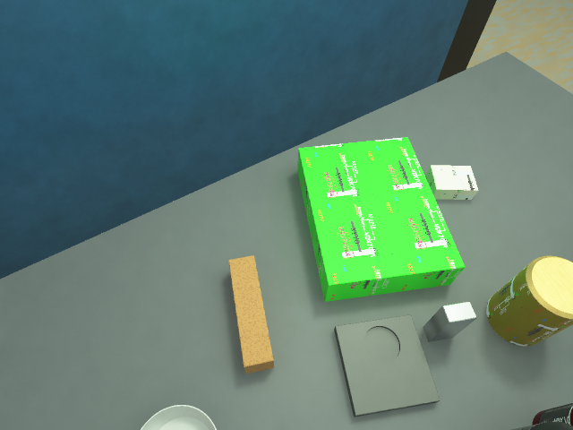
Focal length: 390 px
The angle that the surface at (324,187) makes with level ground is 0 deg.
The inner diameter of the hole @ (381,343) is 45 millimetres.
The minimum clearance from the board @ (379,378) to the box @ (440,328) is 15 millimetres.
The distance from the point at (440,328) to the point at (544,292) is 115 millimetres.
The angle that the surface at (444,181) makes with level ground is 0 deg.
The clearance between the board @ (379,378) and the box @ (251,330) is 83 millimetres.
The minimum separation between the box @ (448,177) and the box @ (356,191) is 26 millimetres.
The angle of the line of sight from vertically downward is 34 deg.
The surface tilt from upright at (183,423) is 90 deg.
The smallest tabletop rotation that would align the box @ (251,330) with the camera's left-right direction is 78 deg.
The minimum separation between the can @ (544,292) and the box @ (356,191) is 50 millimetres.
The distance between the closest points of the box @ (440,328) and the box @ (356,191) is 50 millimetres.
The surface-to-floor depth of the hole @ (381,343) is 4 millimetres.
